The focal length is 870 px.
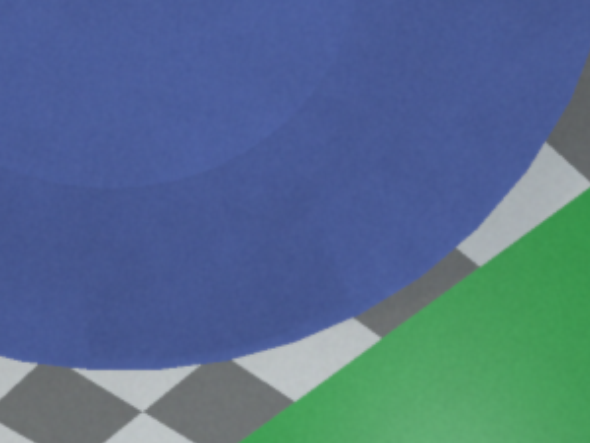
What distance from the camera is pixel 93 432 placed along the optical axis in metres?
0.295

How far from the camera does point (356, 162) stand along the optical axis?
221 mm

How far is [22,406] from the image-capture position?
0.287m

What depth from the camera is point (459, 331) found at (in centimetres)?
27.2

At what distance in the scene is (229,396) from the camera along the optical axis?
28.6cm

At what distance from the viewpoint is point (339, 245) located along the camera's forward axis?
228mm
